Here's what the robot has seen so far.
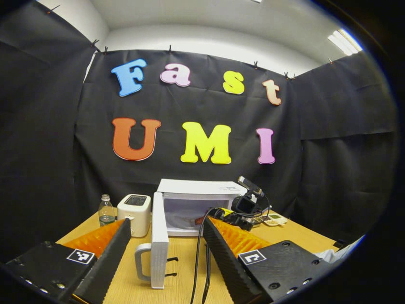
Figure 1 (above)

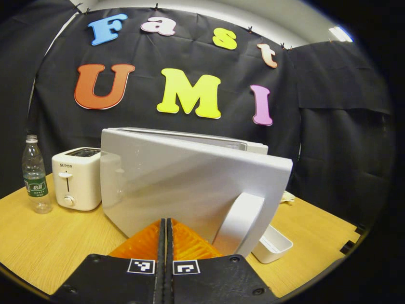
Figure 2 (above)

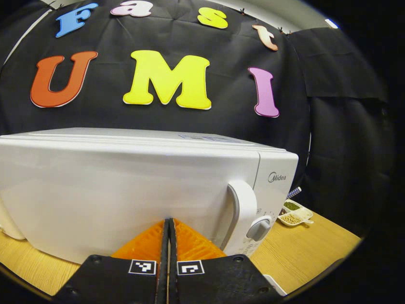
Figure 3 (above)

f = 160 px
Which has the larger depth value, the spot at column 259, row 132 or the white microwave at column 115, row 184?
The spot at column 259, row 132
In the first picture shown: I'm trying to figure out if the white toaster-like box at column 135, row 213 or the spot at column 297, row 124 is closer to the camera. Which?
The white toaster-like box at column 135, row 213
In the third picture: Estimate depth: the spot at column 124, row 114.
Roughly 47.2 centimeters
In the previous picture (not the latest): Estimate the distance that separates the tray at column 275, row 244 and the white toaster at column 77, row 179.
Roughly 48.3 centimeters
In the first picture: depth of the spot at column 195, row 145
Roughly 97.8 centimeters
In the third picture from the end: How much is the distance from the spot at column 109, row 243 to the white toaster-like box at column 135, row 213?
Roughly 46.9 centimeters
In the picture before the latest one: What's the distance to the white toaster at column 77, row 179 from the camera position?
Roughly 25.7 centimeters
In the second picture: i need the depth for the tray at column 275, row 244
Roughly 26.2 centimeters
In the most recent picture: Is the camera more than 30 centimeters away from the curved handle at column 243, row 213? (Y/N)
N
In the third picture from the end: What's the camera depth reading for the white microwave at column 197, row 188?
Roughly 61.2 centimeters
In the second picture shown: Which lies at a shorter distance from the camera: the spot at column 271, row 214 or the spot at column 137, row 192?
The spot at column 271, row 214
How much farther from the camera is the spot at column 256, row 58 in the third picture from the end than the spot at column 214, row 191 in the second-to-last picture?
107.9 centimeters
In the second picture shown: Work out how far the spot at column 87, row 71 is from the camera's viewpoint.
Roughly 50.7 centimeters
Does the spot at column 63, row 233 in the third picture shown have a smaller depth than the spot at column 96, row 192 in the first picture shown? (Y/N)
Y
